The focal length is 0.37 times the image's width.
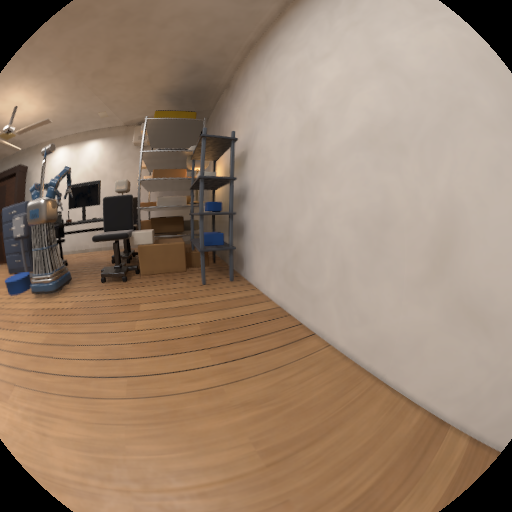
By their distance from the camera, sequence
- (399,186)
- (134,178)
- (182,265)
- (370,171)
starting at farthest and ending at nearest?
(134,178) > (182,265) > (370,171) > (399,186)

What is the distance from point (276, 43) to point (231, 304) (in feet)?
8.33

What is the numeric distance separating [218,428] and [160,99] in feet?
14.64

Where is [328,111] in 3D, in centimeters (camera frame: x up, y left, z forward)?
(80.6, -40.5, 78.9)

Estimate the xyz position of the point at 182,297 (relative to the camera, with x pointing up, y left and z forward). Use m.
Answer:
(-0.366, 0.647, 1.559)

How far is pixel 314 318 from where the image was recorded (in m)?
1.10

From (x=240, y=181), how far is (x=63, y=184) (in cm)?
463.5

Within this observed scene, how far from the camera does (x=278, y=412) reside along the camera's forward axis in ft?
1.82

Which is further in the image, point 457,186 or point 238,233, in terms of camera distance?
point 238,233

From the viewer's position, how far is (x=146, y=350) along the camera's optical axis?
2.769ft

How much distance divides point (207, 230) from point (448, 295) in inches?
154.99

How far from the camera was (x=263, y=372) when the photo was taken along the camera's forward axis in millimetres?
783

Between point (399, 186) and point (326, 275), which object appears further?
point (326, 275)

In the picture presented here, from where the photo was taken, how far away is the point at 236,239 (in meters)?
2.27

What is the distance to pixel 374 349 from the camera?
0.69 metres

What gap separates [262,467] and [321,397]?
0.39 meters

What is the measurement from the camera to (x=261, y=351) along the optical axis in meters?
0.94

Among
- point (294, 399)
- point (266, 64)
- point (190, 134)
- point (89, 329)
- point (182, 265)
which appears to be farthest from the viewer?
point (190, 134)

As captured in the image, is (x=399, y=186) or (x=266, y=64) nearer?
(x=399, y=186)

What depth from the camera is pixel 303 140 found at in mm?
1023

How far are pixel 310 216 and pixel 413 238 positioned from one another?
2.043ft

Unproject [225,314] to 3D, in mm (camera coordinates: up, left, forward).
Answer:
(-426, 222, 1325)

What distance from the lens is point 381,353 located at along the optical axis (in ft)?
2.15
